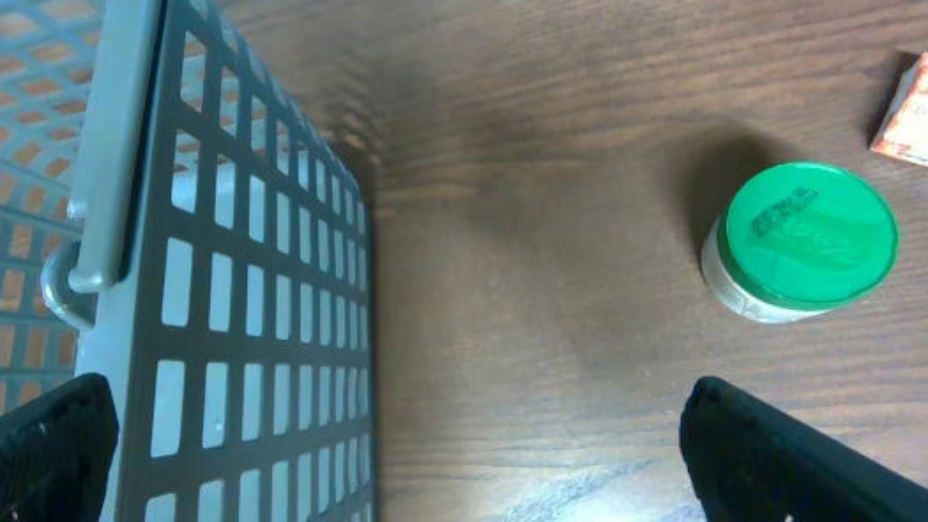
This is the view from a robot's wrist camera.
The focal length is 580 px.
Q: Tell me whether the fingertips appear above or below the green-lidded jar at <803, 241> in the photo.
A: Below.
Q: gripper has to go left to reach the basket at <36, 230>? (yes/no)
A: Yes.
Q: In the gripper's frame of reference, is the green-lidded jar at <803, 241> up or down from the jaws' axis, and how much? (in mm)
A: Down by 53 millimetres.
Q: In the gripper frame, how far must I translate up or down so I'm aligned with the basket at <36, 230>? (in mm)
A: Down by 124 millimetres.
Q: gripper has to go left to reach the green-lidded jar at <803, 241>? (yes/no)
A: No.
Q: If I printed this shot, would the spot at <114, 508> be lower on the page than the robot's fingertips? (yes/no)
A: Yes.
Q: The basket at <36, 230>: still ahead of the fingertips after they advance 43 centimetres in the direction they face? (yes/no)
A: No.
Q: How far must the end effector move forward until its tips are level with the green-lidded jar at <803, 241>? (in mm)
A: 148 millimetres.
